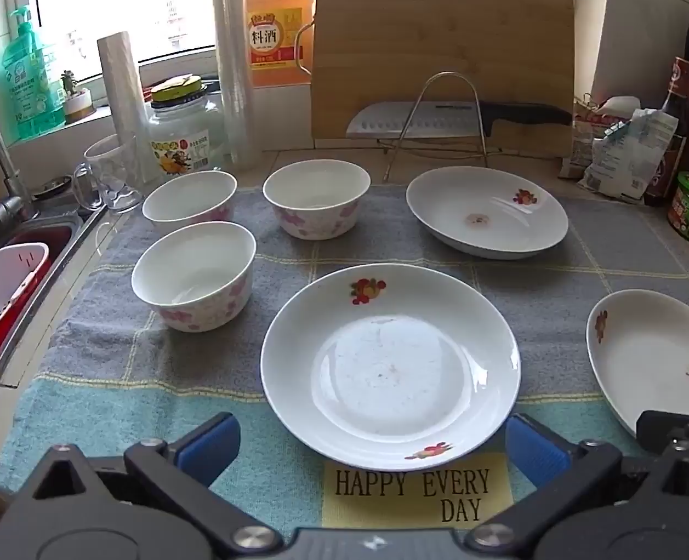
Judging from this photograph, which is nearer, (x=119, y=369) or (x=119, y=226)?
(x=119, y=369)

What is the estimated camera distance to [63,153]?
0.624 meters

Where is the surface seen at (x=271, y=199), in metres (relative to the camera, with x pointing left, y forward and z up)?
(0.076, 0.413, 0.084)

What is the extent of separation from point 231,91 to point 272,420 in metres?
0.444

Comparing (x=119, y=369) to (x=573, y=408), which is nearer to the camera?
(x=573, y=408)

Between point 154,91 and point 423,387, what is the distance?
50.7 cm

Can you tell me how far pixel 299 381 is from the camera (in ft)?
0.934

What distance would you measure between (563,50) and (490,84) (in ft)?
0.424

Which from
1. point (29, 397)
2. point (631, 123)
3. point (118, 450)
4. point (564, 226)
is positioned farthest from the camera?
point (631, 123)

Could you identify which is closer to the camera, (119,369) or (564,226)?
(119,369)

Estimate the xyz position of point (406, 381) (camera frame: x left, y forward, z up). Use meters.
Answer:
(-0.045, 0.290, -0.074)

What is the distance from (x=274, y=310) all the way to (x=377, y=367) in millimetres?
109

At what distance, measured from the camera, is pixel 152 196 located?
43.5 cm

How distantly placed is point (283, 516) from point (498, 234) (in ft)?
1.159

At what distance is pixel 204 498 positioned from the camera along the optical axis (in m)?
0.066

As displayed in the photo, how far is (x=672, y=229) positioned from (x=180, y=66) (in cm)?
86.7

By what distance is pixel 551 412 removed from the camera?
0.264m

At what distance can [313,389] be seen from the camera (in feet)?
0.934

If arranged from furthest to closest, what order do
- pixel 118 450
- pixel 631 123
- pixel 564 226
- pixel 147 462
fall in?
pixel 631 123
pixel 564 226
pixel 118 450
pixel 147 462

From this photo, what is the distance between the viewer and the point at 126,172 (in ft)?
1.636

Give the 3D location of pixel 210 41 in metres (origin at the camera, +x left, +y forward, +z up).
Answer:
(0.256, 0.642, 0.450)

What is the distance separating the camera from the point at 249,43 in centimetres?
52.4

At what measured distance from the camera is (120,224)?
0.498 metres
